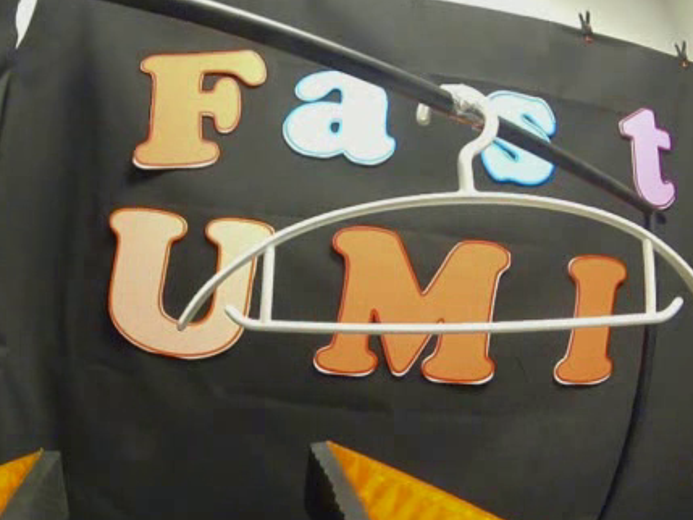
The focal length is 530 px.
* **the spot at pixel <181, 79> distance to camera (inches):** 42.2
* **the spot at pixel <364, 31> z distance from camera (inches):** 45.3
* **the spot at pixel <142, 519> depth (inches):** 34.2
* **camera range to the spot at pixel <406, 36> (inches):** 45.4
